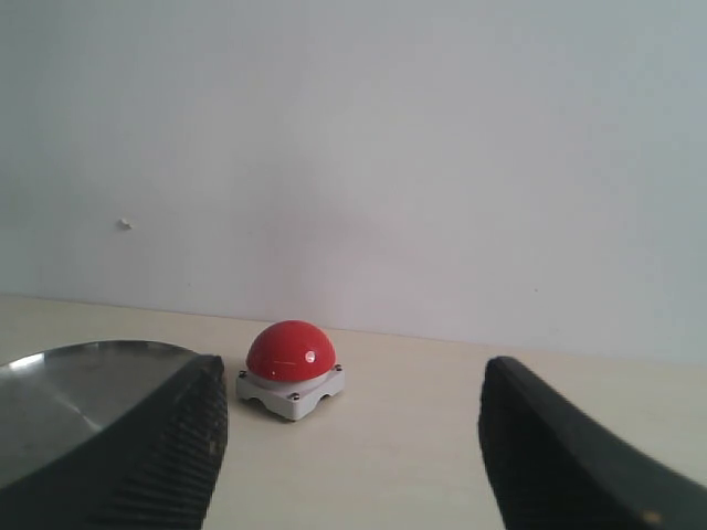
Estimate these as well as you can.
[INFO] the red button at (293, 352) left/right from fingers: Left: 2.1 in.
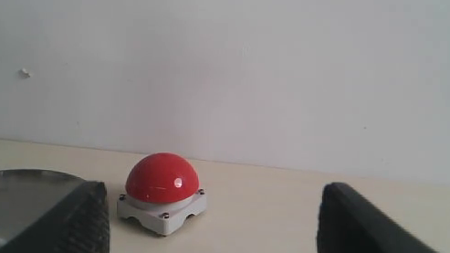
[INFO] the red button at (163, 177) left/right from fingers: Left: 2.1 in.
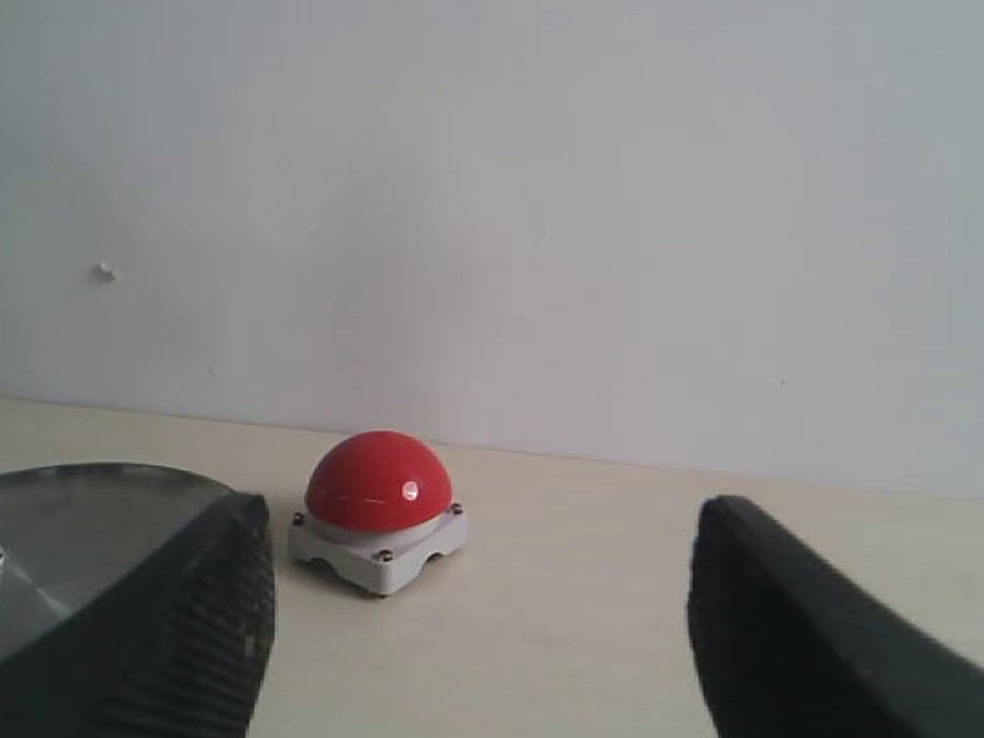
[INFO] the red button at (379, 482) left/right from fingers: Left: 2.2 in.
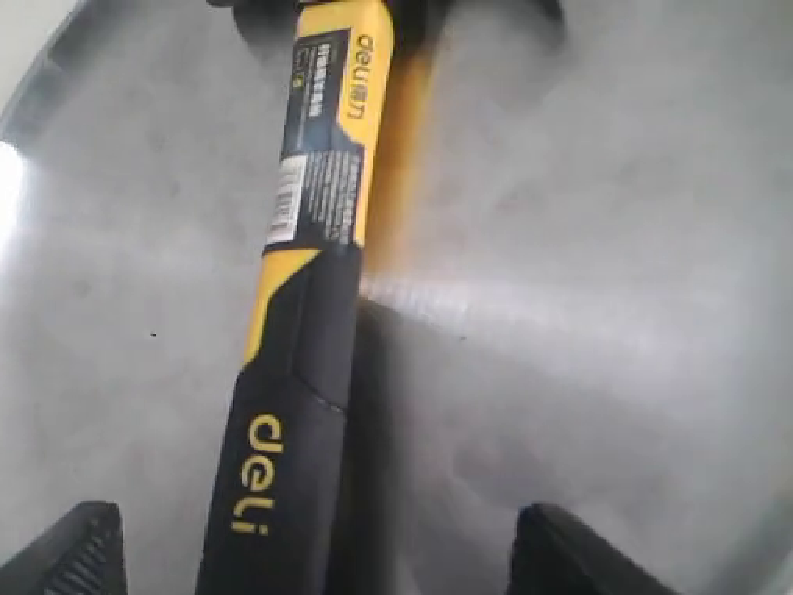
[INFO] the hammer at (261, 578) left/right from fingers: Left: 0.5 in.
